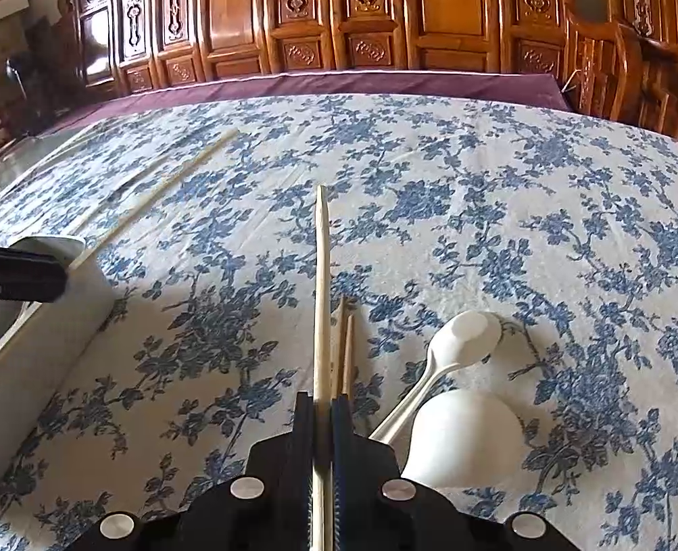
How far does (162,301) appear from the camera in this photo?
28.3 cm

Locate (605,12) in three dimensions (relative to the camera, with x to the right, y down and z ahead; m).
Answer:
(0.748, -0.750, 0.812)

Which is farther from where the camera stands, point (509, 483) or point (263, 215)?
point (263, 215)

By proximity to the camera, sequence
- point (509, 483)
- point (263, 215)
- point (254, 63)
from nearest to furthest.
1. point (509, 483)
2. point (263, 215)
3. point (254, 63)

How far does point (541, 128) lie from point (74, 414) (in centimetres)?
55.0

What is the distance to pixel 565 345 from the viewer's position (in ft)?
0.713

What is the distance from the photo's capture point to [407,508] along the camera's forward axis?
0.234 ft

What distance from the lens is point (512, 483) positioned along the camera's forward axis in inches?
6.45

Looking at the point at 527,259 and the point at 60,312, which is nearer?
the point at 60,312

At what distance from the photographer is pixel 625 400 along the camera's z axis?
183 millimetres

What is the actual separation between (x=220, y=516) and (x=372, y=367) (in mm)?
162

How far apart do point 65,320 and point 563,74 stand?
1.203m

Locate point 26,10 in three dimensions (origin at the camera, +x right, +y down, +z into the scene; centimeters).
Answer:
(-149.9, -135.1, 128.7)

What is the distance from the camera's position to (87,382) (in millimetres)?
234

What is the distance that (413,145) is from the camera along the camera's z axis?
426 millimetres

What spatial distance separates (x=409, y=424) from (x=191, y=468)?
4.45 inches

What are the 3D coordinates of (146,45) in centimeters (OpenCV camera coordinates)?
(-72.6, -90.4, 130.8)

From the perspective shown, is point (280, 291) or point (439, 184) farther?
point (439, 184)

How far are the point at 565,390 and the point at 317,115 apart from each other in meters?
0.451

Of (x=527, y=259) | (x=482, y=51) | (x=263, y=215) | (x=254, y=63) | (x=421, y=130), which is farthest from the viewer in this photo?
(x=254, y=63)

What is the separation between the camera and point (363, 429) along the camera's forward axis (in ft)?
0.643

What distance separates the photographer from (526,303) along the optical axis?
246 millimetres

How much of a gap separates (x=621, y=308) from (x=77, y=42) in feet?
6.851
